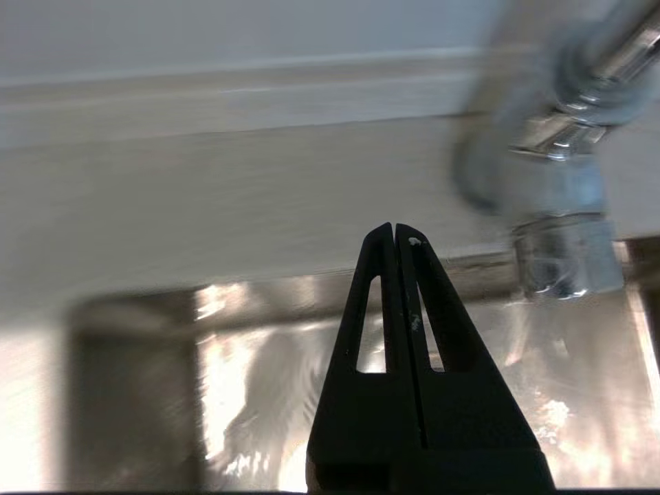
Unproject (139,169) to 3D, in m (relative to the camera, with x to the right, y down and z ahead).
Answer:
(-0.107, -0.044, 0.258)

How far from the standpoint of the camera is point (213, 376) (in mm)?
437

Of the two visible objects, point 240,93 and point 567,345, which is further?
point 567,345

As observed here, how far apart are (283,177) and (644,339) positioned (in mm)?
421

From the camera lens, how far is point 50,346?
23.9 centimetres

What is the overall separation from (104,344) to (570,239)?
264mm

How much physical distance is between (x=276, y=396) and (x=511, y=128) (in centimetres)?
34.2

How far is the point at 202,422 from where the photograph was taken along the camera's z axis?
1.397ft

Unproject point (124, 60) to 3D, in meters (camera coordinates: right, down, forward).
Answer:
(-0.096, -0.087, 0.215)

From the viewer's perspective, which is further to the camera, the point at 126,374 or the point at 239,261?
the point at 126,374

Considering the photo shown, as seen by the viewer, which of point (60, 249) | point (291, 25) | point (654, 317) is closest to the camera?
point (291, 25)

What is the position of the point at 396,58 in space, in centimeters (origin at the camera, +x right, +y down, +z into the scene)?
(3.4, -9.6, 22.6)

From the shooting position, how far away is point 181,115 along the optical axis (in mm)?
250

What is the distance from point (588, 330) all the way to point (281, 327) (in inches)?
12.51

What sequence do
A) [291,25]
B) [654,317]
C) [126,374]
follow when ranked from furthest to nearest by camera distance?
[654,317] > [126,374] > [291,25]

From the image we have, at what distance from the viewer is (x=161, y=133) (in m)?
0.260

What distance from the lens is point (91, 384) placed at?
0.264m

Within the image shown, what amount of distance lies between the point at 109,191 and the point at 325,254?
0.125 meters

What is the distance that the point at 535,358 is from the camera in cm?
44.2

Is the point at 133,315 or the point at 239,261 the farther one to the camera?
the point at 133,315

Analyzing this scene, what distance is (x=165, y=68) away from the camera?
0.730ft

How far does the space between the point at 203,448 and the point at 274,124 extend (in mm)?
316

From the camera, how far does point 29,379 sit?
0.235 meters
